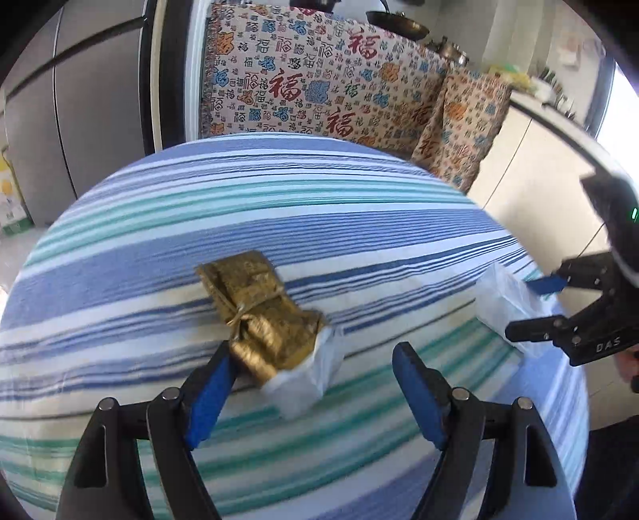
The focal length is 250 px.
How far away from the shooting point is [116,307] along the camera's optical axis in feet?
0.418

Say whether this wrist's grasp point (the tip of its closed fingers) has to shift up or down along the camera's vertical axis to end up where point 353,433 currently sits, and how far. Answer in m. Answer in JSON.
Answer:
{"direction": "down", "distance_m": 0.050}

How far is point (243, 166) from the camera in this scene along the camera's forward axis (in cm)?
27.3

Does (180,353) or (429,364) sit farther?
(429,364)

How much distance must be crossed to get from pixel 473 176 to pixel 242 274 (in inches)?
40.41

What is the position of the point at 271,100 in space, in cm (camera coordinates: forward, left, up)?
(71.5, 16.2, 64.5)

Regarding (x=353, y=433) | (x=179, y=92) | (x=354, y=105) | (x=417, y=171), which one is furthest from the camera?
(x=354, y=105)

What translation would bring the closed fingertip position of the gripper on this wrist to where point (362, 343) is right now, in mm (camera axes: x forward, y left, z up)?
(23, -30, -7)

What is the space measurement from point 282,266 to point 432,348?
0.126 metres

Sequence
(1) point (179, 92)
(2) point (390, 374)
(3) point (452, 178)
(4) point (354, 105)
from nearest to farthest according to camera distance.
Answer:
(2) point (390, 374) → (1) point (179, 92) → (4) point (354, 105) → (3) point (452, 178)

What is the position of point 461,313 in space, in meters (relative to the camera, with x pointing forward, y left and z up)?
(0.186, -0.127, -0.031)

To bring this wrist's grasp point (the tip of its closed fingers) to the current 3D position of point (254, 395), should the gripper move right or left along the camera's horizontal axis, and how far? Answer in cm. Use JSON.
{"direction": "left", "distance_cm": 3.3}

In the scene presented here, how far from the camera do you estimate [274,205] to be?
229mm

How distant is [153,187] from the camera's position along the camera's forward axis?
0.219 metres

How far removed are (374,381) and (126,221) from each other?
0.248 meters

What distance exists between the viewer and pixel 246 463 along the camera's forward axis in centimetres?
9.4

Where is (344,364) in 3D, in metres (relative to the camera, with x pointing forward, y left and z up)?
(0.141, -0.017, -0.052)

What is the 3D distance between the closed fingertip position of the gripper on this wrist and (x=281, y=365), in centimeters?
2.8

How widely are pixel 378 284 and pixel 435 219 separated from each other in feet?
0.522

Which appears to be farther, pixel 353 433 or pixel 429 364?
pixel 429 364

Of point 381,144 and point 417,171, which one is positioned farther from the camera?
point 381,144

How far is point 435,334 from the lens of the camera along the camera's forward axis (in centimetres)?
16.8

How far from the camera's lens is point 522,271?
268 millimetres

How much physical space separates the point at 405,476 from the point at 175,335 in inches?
6.27

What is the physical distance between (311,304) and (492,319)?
0.515ft

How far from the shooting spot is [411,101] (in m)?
0.792

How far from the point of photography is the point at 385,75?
2.247 ft
